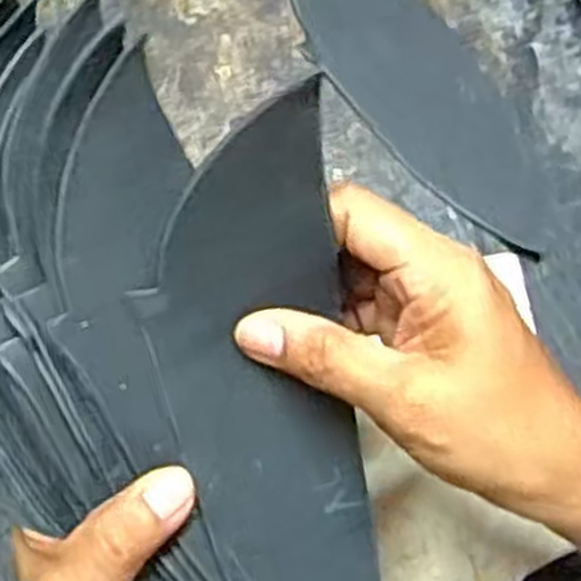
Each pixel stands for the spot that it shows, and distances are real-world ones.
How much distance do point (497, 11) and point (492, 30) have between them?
12 mm

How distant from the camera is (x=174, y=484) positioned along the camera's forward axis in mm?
309

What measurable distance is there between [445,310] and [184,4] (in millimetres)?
286

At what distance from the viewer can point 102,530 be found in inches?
11.79

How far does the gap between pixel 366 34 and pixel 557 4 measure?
102 mm

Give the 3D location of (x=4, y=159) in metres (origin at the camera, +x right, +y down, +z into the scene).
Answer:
(-0.085, -0.039, 0.285)

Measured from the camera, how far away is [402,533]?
1.372 ft

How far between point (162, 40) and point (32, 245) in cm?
24.3

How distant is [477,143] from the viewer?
494 millimetres

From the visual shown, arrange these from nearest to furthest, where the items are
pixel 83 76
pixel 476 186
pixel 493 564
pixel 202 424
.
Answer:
pixel 83 76
pixel 202 424
pixel 493 564
pixel 476 186

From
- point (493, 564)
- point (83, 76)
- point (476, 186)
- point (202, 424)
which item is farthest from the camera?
point (476, 186)

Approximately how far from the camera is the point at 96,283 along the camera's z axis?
0.974 ft

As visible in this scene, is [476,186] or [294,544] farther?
[476,186]

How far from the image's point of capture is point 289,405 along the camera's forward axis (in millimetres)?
330

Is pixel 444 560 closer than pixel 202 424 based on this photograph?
No

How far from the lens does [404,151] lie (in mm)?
490

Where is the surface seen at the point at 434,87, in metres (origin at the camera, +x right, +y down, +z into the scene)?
(0.072, -0.103, 0.500)

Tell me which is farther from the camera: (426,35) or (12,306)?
(426,35)

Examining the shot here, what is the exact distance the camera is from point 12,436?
1.030ft

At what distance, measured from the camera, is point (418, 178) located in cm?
48.8

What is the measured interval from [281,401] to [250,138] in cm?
9.3

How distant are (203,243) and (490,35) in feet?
0.91

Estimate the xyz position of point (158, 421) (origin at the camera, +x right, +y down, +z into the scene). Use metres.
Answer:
(-0.042, 0.042, 0.311)
